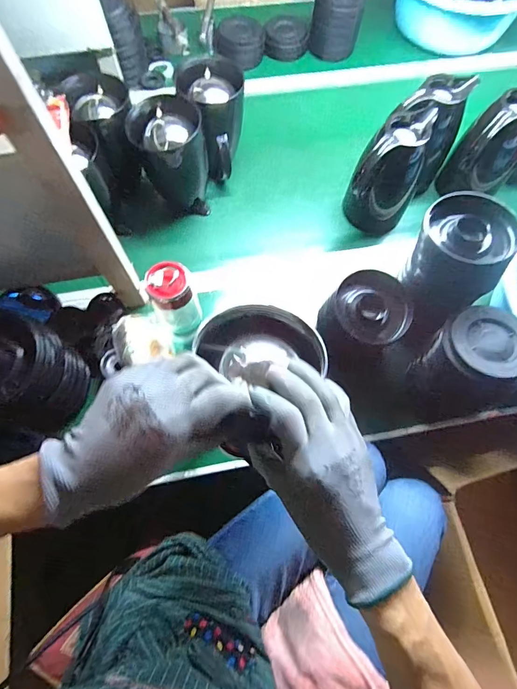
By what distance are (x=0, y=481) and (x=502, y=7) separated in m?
1.376

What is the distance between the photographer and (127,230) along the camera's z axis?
73.5 centimetres

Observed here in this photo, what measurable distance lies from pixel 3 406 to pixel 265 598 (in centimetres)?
44.0

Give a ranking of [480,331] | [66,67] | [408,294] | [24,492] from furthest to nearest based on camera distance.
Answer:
[66,67] > [408,294] > [480,331] > [24,492]

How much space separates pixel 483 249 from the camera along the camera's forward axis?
0.505 m

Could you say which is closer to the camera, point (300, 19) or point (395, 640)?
point (395, 640)

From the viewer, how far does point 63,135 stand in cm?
40.3

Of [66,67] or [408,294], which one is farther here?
[66,67]

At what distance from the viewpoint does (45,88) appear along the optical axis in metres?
0.771

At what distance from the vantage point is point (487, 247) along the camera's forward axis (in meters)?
0.501

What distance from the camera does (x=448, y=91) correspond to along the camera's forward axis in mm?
664

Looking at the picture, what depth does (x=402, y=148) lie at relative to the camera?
632 millimetres

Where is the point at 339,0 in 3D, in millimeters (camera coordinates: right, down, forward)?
(200, -845, 891)

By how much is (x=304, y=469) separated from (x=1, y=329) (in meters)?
0.451

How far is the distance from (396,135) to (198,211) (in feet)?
1.334

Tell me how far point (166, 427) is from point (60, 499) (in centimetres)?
9.0

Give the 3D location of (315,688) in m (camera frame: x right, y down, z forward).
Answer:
(0.066, 0.399, 0.421)

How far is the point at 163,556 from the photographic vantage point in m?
0.524

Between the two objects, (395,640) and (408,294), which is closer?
(395,640)

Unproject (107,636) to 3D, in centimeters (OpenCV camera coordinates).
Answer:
(-18.8, 36.5, 45.4)

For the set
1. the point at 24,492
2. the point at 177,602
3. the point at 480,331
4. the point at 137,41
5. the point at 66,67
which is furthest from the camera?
the point at 137,41

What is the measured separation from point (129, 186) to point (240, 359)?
0.534 metres

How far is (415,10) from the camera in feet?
3.209
